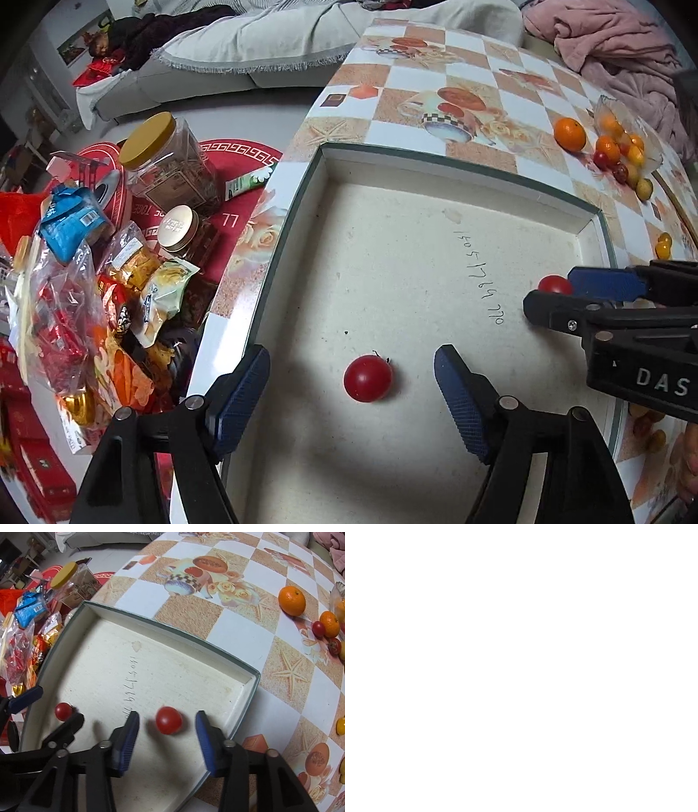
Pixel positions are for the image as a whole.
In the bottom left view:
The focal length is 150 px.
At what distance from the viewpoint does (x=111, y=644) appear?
0.537 ft

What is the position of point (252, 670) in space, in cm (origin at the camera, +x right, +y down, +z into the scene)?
(6.0, -0.2, 10.2)

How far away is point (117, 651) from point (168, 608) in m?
0.077

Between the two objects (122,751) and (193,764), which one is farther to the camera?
(193,764)

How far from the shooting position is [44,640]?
0.350 metres

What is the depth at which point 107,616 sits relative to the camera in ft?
0.532

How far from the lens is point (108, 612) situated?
15.3cm

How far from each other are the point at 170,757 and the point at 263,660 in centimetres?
13.1

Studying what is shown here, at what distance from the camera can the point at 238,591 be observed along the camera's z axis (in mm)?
159

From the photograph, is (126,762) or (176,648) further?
(176,648)

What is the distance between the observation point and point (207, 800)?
108 millimetres

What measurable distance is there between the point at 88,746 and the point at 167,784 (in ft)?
0.310

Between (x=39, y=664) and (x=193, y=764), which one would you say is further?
(x=39, y=664)

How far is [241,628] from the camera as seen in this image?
147mm

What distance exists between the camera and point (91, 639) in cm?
17.2

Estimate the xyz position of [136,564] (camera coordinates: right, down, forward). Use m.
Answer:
(-0.058, -0.183, 0.205)

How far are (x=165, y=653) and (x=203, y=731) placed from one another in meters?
0.085
